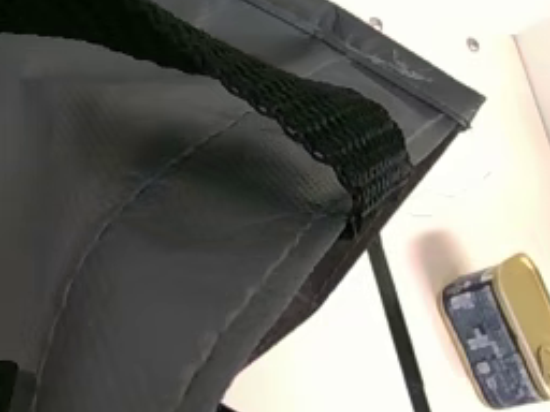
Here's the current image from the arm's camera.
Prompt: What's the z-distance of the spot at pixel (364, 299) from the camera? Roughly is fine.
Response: 0.54 m

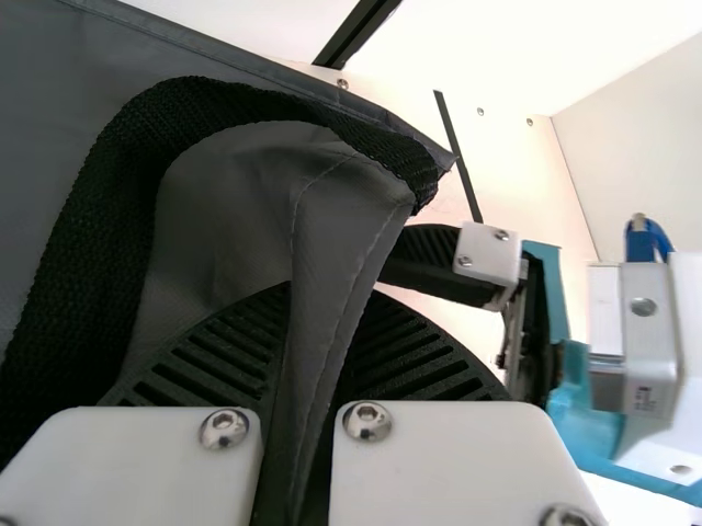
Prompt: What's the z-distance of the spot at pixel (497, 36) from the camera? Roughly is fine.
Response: 0.49 m

